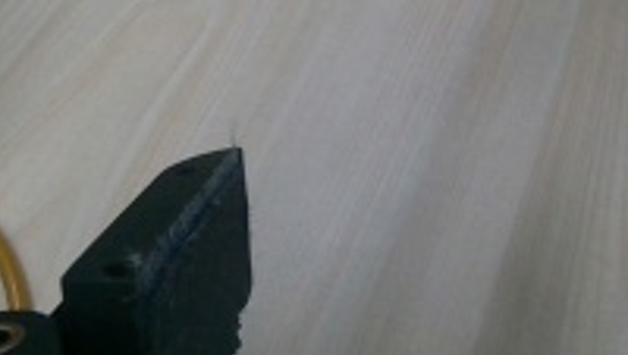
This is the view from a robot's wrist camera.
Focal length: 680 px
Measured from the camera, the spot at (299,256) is 19.7 cm away.
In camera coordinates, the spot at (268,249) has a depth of 19.9 cm.
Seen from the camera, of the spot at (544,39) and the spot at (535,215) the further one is the spot at (544,39).
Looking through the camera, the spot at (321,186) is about 20.6 cm away.
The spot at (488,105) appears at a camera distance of 20.9 cm.
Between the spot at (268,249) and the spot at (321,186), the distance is 2.4 cm.
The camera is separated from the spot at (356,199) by 20.2 cm.
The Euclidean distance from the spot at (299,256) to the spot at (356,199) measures 2.3 cm.
